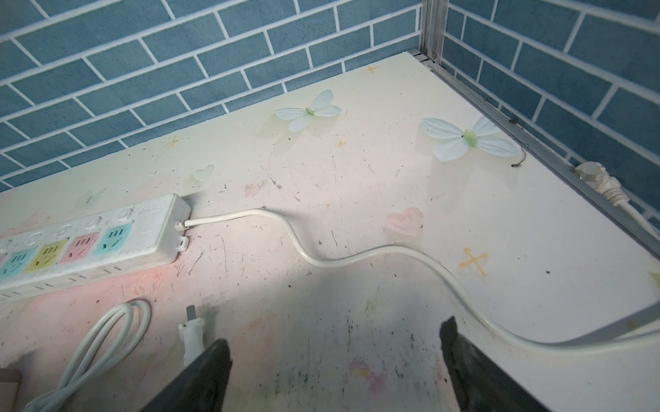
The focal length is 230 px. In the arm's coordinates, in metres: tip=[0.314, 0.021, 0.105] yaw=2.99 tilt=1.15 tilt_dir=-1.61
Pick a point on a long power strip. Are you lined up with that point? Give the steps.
Long power strip: at (124, 241)
Where the gripper would land if lowered vertically: (364, 375)
Gap right in the picture ≈ -0.250 m
Gap up in the picture ≈ 0.114 m
Picture right, in the arm's axes = (cos(yaw), sin(yaw)) = (cos(2.99), sin(2.99)) = (-0.989, 0.151)
Picture up, in the arm's axes = (-sin(yaw), cos(yaw)) = (-0.151, -0.989)
Move = gap right * picture right + gap up * picture up = -0.250 * (-0.989, 0.151) + 0.114 * (-0.151, -0.989) = (0.230, -0.150) m
New position = tip + move = (0.314, 0.021) + (0.230, -0.150) = (0.544, -0.129) m
Distance to move = sqrt(0.230^2 + (-0.150)^2) = 0.275 m
Lined up (within 0.02 m)? 0.275 >= 0.02, so no
